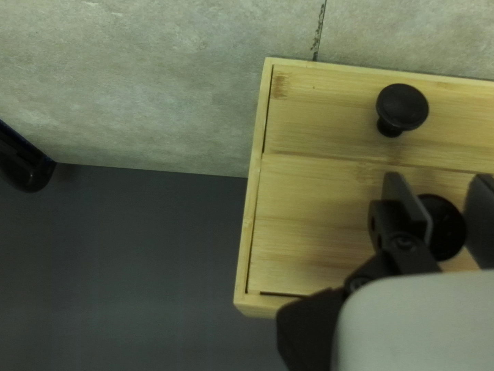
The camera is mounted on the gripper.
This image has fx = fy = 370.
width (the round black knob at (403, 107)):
2.9 cm.
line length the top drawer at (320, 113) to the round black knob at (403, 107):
4.9 cm.
